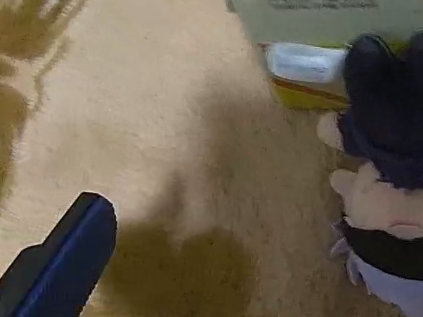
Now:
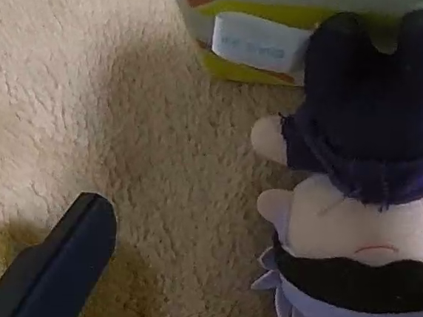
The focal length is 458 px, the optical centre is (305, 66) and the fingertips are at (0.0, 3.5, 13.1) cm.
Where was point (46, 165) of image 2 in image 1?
[150, 170]
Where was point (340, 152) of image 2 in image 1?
[377, 146]
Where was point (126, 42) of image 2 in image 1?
[213, 65]
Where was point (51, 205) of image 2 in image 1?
[156, 203]
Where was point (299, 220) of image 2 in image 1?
[355, 196]
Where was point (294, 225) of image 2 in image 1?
[354, 200]
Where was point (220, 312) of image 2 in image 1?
[305, 279]
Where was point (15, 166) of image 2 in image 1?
[123, 174]
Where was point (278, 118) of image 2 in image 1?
[335, 114]
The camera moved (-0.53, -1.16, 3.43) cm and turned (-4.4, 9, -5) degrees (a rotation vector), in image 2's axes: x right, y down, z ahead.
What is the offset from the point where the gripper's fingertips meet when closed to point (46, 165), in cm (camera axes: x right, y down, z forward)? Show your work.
Same point in image 1: (150, 170)
Lens distortion: too large to triangulate
Depth by eye ~ 14.3 cm
Right of the camera ~ -9.3 cm
Down from the camera ~ 3.6 cm
Offset = (right, down, depth) - fingertips = (-9.3, 3.6, 14.3) - (0.0, 3.5, 13.1) = (-9.3, 0.1, 1.2) cm
Between the fingers? no
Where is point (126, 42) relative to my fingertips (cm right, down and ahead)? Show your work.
Same point in image 1: (213, 65)
Lens distortion: too large to triangulate
Depth by eye ~ 16.4 cm
Right of the camera ~ -6.8 cm
Down from the camera ~ -0.9 cm
Offset = (right, down, depth) - fingertips = (-6.8, -0.9, 16.4) - (0.0, 3.5, 13.1) = (-6.8, -4.4, 3.3) cm
Between the fingers? no
